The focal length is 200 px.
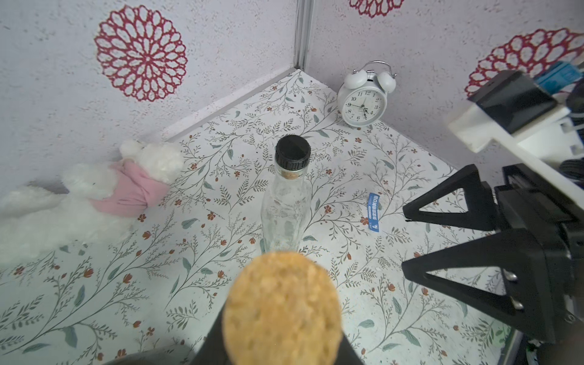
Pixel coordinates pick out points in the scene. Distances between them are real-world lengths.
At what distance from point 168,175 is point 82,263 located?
214 mm

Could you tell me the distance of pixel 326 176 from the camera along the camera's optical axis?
460mm

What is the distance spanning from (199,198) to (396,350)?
0.42 meters

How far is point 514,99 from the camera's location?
13.2 cm

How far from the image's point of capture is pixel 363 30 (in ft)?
1.75

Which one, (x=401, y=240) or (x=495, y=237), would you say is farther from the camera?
(x=401, y=240)

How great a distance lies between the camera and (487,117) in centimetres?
14.1

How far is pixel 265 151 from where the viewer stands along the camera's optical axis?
497 millimetres

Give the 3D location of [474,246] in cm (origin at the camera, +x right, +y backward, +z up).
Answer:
(13.6, -14.0, -4.3)

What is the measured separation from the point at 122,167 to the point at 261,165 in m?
0.26

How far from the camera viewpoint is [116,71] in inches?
15.52

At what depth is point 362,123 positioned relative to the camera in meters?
0.52

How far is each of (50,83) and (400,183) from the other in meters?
0.68

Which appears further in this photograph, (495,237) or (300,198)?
(300,198)

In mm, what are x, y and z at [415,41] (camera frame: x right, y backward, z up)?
(315, -465, 296)

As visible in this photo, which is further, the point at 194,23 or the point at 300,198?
the point at 194,23

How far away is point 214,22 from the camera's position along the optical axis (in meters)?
0.47

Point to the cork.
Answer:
[282, 309]
